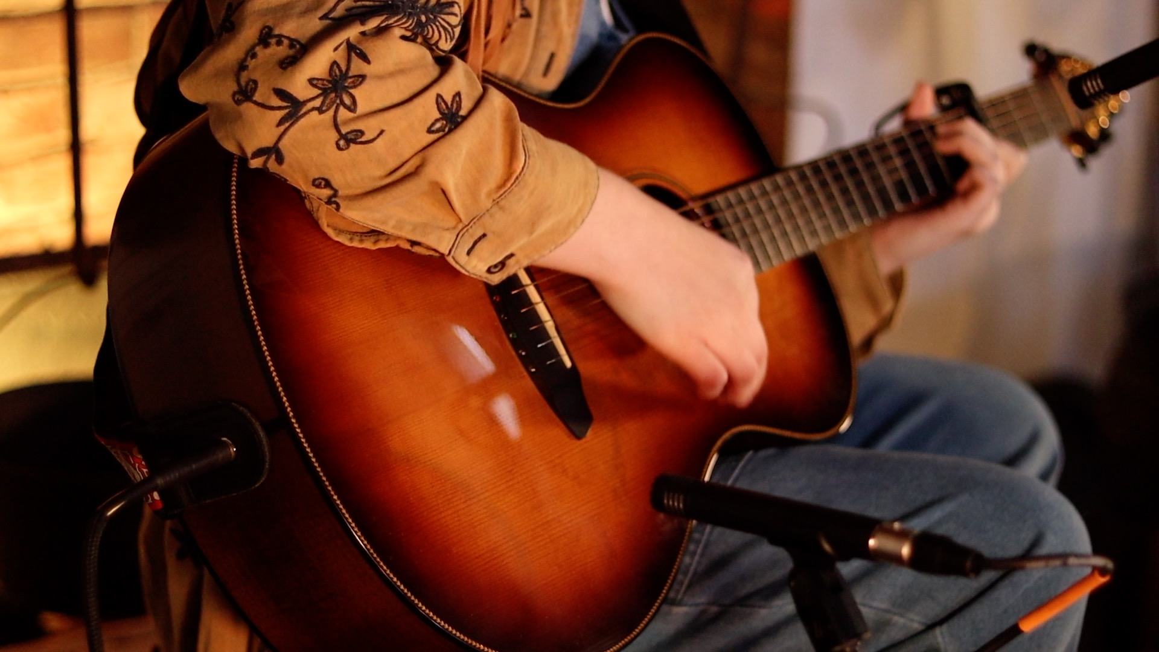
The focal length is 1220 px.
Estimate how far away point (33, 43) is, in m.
1.48
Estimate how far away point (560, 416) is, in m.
1.00
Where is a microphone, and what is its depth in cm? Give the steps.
Location: (814, 526)
Edges: (652, 491), (983, 562)
Apparent span = √((983 - 652)² + (562 - 491)²) = 339 px
Actual span ≈ 23.0 cm
Depth = focal length × actual span / apparent span = 1220 × 23.0 / 339 = 82.8 cm
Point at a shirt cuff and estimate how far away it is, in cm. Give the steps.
Location: (529, 211)
Edges: (468, 275), (582, 154)
Apparent span = √((582 - 468)² + (275 - 154)²) = 166 px
Actual span ≈ 12.4 cm
Depth = focal length × actual span / apparent span = 1220 × 12.4 / 166 = 91.1 cm
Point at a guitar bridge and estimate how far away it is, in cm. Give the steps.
Location: (541, 349)
Edges: (507, 279), (584, 435)
Apparent span = √((584 - 507)² + (435 - 279)²) = 174 px
Actual span ≈ 14.4 cm
Depth = focal length × actual span / apparent span = 1220 × 14.4 / 174 = 101.0 cm
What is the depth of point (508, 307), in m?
0.99
